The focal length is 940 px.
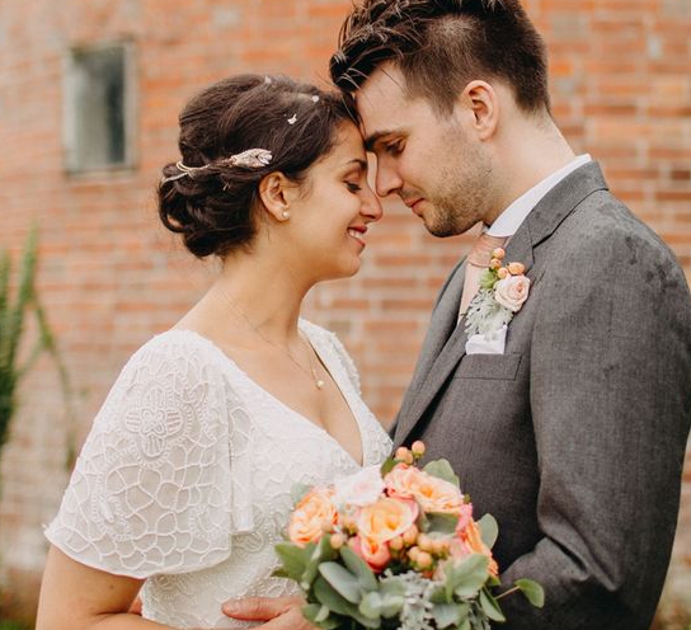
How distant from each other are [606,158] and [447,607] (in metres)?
3.85

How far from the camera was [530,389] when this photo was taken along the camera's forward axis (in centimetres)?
203

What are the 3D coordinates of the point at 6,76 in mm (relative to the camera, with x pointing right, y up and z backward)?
(-2222, 1562, -6324)

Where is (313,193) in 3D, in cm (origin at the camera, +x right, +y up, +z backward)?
(-9, 33, -258)

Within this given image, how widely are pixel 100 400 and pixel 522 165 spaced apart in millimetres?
3897

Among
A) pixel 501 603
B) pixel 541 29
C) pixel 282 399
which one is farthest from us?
pixel 541 29

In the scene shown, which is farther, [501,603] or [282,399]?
[282,399]

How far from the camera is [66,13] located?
596cm

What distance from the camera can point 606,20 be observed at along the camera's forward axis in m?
5.04

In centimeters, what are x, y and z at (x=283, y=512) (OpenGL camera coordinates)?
(-14, -46, -218)

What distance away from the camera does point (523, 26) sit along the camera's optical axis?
2.57 metres

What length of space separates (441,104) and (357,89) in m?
0.28

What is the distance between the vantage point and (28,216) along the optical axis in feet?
20.2

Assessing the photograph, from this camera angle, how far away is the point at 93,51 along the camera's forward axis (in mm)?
5873

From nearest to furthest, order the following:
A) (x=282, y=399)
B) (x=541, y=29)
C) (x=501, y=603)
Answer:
(x=501, y=603) < (x=282, y=399) < (x=541, y=29)

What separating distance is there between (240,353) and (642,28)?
11.8 feet

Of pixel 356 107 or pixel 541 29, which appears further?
pixel 541 29

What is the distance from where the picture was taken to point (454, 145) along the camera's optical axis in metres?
2.54

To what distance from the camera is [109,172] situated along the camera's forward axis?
583 cm

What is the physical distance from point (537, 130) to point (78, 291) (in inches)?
156

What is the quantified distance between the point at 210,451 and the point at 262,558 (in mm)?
293

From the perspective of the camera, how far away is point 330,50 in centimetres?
515

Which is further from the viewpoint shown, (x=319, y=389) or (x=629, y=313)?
(x=319, y=389)
